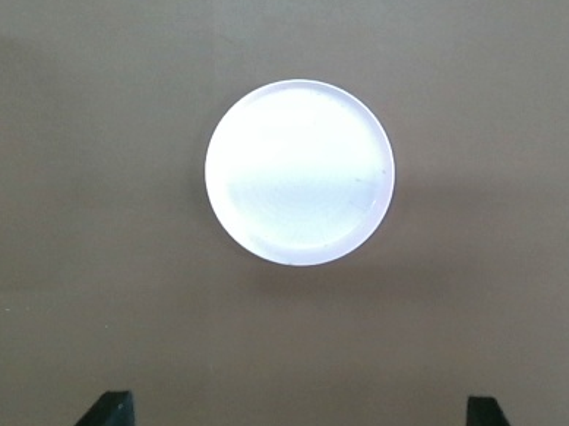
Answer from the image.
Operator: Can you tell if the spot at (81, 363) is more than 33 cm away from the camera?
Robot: yes
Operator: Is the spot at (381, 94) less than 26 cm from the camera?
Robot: no
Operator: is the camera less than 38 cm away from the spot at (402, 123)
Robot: no
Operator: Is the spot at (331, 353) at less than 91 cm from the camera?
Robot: yes
